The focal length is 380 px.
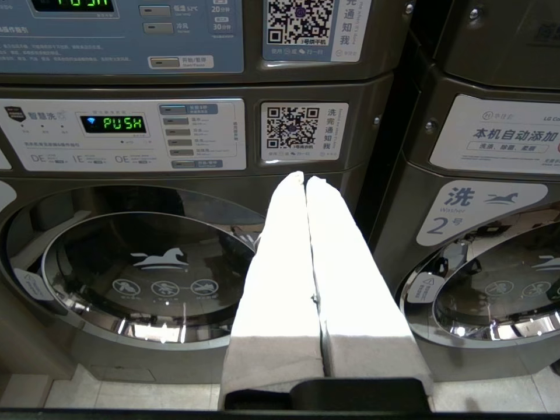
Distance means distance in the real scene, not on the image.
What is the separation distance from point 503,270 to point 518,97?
15.94 inches

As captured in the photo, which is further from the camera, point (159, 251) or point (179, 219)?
point (159, 251)

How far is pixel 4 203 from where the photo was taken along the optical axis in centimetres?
54.0

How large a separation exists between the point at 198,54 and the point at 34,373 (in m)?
1.16

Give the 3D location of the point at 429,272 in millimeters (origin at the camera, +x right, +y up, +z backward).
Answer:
(275, -114, -707)

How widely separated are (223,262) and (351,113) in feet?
1.19

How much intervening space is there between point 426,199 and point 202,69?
366 millimetres

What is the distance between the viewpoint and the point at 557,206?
1.907 ft

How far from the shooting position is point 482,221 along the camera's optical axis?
0.60 m

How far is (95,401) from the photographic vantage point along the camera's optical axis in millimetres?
1102

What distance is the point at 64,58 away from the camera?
0.37m

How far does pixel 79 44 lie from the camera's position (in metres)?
0.36

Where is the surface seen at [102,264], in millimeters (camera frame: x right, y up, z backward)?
(-323, -99, -682)

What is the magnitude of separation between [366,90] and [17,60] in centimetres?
36.7

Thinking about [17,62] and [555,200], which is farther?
[555,200]

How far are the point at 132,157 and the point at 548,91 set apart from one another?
487 mm

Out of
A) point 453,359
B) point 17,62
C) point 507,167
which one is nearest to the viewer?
point 17,62

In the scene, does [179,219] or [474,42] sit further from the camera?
[179,219]

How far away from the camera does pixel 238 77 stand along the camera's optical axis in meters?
0.40

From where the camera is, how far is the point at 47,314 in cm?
79.9

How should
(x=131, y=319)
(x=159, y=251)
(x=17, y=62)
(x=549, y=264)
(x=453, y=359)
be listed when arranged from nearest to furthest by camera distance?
(x=17, y=62)
(x=159, y=251)
(x=549, y=264)
(x=131, y=319)
(x=453, y=359)

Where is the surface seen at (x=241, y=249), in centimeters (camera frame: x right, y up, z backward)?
(-6.7, -6.8, -65.4)

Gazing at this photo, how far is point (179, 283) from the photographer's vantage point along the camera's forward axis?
28.76 inches
